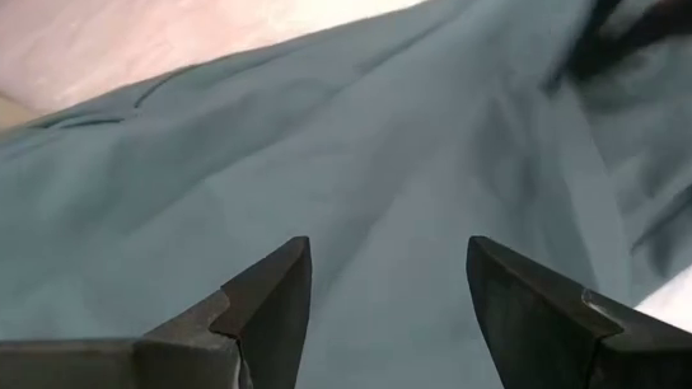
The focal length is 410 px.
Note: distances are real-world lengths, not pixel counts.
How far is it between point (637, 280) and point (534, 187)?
0.076m

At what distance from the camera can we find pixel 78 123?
19.5cm

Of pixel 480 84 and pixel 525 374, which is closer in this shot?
pixel 525 374

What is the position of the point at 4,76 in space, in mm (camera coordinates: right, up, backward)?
(-218, 75, -261)

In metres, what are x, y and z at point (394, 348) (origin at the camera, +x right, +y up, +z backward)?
(0.024, -0.075, -0.202)

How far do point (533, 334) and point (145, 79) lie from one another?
27.3 centimetres

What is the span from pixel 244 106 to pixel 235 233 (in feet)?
0.240

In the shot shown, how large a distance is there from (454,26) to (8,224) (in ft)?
0.896

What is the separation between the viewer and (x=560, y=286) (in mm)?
75

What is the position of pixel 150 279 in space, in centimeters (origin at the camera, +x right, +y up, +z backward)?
(-8.6, -3.7, -18.3)

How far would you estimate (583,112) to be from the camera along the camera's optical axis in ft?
0.843

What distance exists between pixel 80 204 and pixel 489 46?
25.5cm

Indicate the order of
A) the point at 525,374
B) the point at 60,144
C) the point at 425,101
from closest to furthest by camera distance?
the point at 525,374, the point at 60,144, the point at 425,101

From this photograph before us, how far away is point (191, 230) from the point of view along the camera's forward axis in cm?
19.8

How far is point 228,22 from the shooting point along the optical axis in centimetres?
28.8

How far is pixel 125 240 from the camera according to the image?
0.187 metres

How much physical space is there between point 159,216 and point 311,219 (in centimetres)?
7.3

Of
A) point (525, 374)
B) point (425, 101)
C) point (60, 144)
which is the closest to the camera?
point (525, 374)

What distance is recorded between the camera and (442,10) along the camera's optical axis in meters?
0.288

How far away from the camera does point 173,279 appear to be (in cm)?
18.6

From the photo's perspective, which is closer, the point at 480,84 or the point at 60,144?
the point at 60,144

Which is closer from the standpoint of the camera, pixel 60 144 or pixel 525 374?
pixel 525 374

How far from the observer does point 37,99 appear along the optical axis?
257mm
